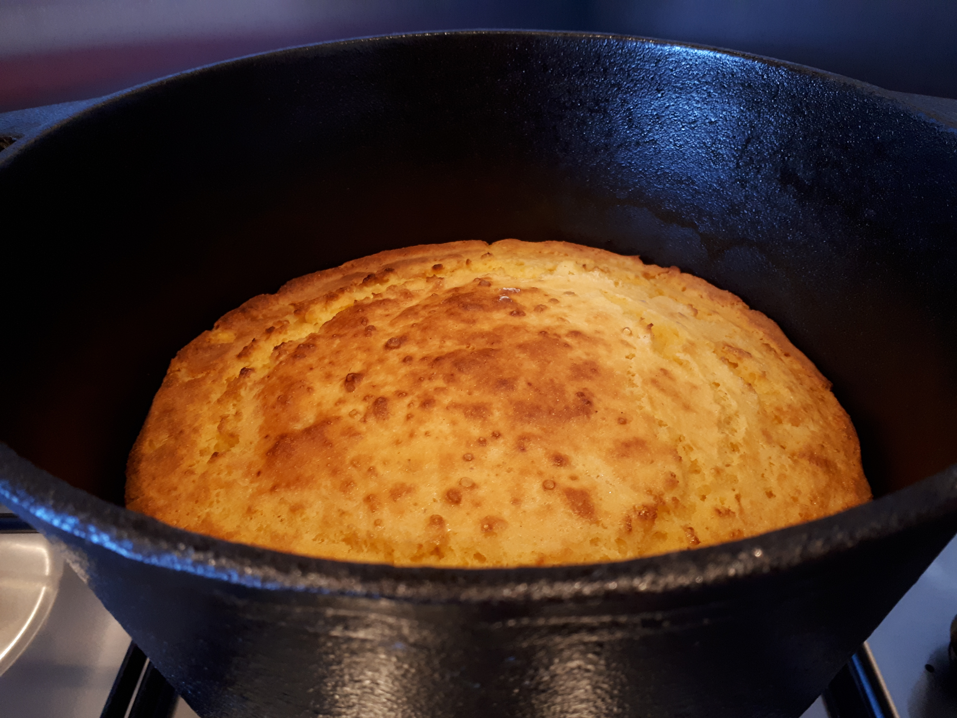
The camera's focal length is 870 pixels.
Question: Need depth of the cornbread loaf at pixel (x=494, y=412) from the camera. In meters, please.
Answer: About 0.271 m

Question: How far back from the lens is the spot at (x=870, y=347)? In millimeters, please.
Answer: About 304 mm

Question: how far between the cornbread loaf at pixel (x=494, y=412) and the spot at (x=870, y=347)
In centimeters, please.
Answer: About 13.8 cm

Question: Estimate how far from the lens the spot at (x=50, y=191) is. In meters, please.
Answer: About 0.262 m

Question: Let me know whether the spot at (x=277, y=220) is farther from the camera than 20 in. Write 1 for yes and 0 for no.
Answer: 0

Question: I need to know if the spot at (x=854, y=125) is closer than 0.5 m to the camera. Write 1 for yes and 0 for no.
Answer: 1

